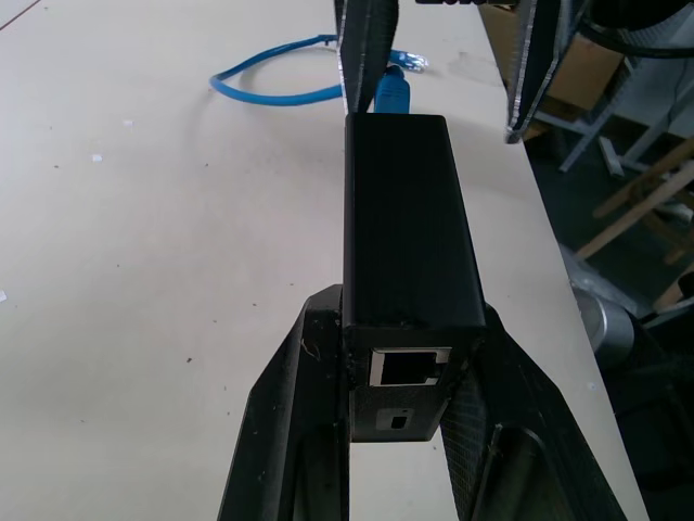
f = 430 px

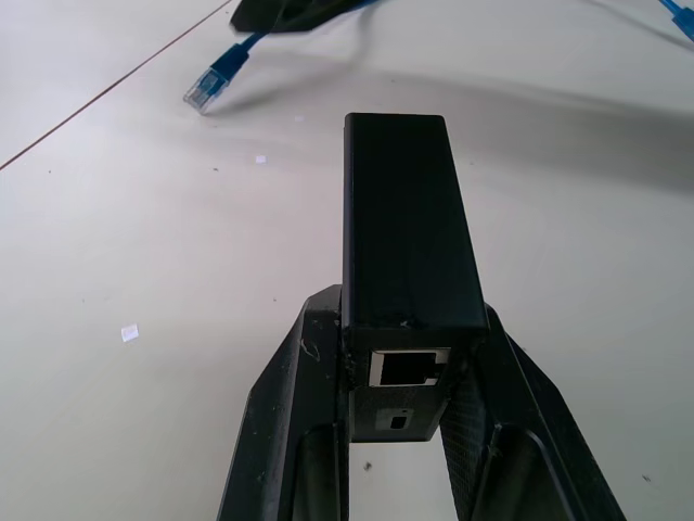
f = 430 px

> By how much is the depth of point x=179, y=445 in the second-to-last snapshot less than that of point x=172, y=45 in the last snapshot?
0.113 m
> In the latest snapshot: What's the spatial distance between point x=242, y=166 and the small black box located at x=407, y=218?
0.143 m
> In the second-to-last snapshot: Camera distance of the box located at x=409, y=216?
0.072 m
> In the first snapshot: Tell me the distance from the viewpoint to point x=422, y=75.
0.354 m
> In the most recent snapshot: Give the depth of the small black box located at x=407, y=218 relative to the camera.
0.071 m
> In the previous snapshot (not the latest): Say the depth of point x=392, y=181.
0.076 m
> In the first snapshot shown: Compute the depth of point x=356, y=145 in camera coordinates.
0.082 m
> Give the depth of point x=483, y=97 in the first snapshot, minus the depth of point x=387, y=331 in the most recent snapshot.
0.298 m
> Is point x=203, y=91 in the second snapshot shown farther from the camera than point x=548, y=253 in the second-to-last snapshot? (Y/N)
N
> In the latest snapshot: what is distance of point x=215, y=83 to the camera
0.221 m
